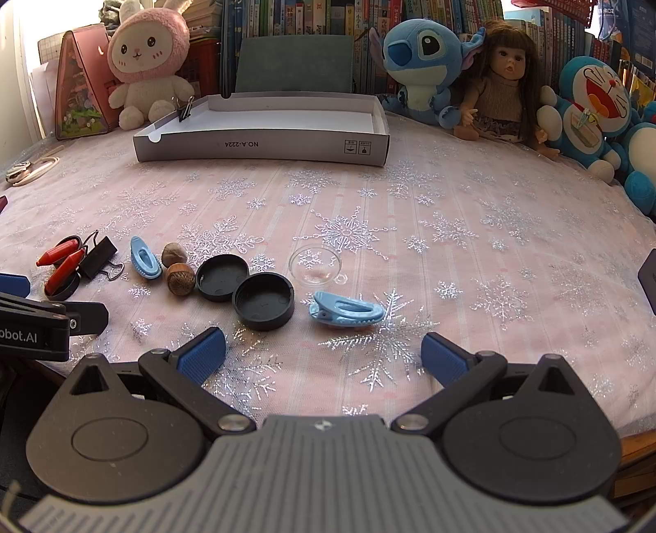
(1) Set the gripper width for the black lid: how wide is it (millimetres)? Reply in plain English.
Solution: 34 mm, roughly.
(2) What's the range from the camera to the binder clip (millimetres)? Reply in plain English.
Solution: Approximately 391 mm.
(3) Let me check the distance from the white cardboard tray seen at column 263, row 144 to the doll seen at column 502, row 82. [millimetres] Reply in plain English.
Solution: Straight line: 415 mm.
(4) Between the black lid and the doll, which is at greater depth? Reply in plain English.
Solution: That's the doll.
